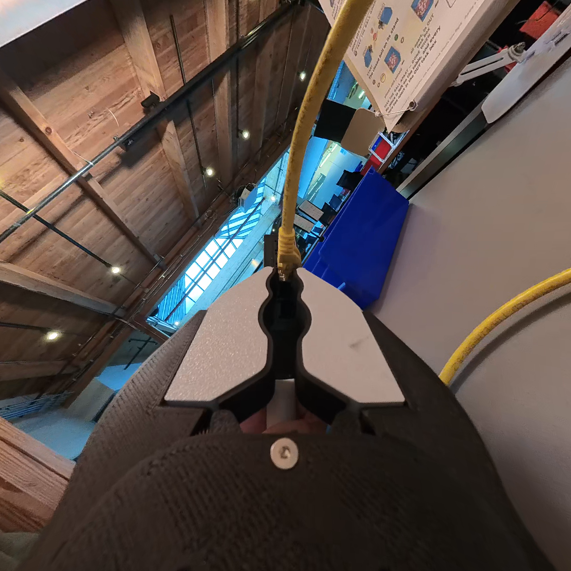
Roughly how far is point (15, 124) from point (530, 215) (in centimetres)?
334.5

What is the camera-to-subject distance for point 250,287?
10.9cm

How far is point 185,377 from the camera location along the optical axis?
70mm

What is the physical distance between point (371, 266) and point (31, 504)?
0.849 metres

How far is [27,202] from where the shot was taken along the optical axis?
2.467 metres

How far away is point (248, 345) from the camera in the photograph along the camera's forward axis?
0.080 metres

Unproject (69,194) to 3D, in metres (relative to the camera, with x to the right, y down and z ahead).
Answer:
(-2.506, -1.059, 2.804)

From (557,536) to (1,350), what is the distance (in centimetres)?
503.3

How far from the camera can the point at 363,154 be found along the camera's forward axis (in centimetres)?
194.7

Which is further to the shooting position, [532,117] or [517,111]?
[517,111]

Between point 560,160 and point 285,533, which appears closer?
point 285,533

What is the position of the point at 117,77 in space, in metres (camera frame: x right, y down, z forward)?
(-1.751, -2.176, 2.526)

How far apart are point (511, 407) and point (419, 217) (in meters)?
0.325

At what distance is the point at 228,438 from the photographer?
5.3 cm

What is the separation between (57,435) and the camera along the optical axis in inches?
146.56

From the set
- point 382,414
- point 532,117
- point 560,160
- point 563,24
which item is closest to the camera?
point 382,414

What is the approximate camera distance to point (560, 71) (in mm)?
253

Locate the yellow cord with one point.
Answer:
[293, 172]
